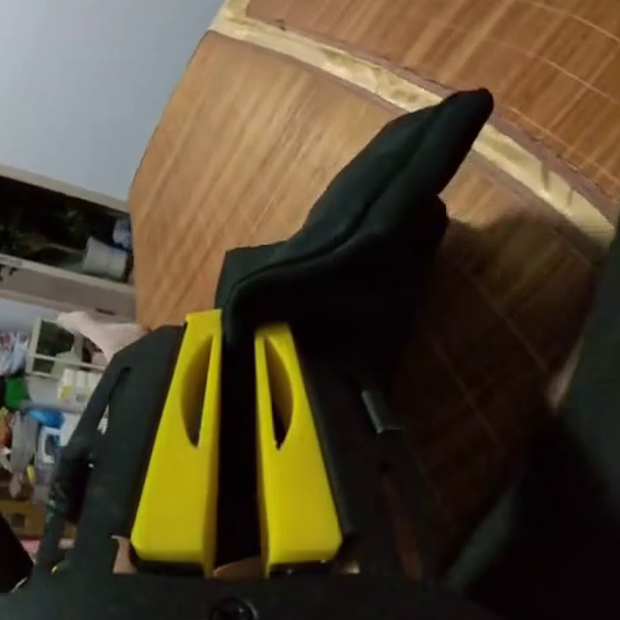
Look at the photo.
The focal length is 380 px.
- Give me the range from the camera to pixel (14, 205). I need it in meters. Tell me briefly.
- I'd estimate 3.10 metres.
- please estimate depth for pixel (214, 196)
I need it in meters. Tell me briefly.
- Maybe 0.89 metres.
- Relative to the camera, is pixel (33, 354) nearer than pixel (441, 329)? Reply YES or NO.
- NO
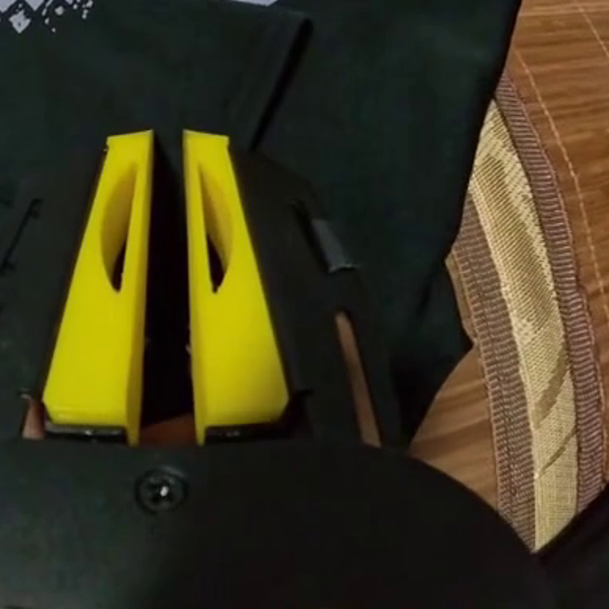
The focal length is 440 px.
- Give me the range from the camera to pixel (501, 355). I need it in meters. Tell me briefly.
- I'd estimate 0.20 metres.
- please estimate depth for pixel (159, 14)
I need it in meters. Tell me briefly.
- Maybe 0.19 metres.
